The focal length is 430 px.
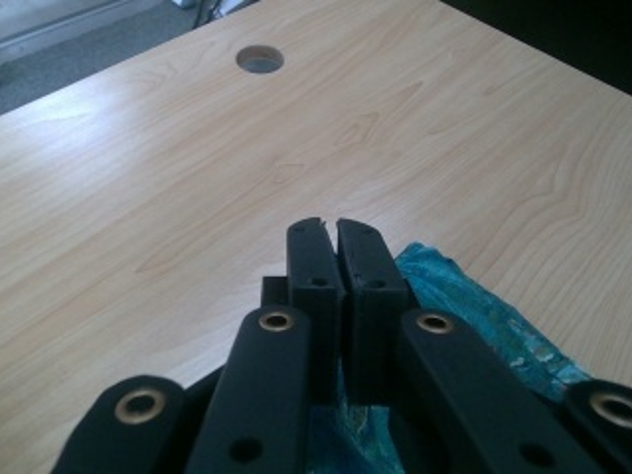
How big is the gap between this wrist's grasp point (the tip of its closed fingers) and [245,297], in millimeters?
181

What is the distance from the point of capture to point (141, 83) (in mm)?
397

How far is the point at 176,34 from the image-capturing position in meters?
1.52

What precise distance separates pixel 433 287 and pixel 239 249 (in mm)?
134

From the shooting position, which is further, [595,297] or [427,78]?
[427,78]

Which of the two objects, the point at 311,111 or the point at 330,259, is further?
the point at 311,111

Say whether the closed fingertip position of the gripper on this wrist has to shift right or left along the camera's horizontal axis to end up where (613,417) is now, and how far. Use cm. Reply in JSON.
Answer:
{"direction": "right", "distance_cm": 3.5}

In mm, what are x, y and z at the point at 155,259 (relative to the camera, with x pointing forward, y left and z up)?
(294, 113, -16)

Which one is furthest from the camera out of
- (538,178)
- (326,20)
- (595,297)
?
(326,20)

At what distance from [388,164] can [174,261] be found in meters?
0.19

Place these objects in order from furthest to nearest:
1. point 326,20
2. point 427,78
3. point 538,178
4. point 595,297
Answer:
point 326,20 → point 427,78 → point 538,178 → point 595,297

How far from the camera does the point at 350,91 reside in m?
0.42

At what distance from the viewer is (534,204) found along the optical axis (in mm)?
359

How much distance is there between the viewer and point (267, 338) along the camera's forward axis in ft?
0.22

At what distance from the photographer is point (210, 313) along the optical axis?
277 mm

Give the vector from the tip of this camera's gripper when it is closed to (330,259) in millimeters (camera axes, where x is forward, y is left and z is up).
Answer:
(-22, -1, 3)

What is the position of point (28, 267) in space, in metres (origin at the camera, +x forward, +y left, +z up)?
(0.280, 0.197, -0.021)

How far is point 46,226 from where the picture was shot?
0.30m

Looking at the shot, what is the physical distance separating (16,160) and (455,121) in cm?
38.3

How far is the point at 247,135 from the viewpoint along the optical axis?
371 millimetres

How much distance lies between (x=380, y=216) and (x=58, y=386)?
245 mm

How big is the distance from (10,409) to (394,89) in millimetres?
400

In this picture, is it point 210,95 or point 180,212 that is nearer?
point 180,212

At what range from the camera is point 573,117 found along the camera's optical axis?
429mm

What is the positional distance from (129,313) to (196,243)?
0.216ft

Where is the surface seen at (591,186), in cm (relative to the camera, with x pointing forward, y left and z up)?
(37.7, -23.4, 4.3)

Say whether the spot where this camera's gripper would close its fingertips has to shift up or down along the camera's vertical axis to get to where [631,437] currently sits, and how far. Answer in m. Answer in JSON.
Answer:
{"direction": "down", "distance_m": 0.017}
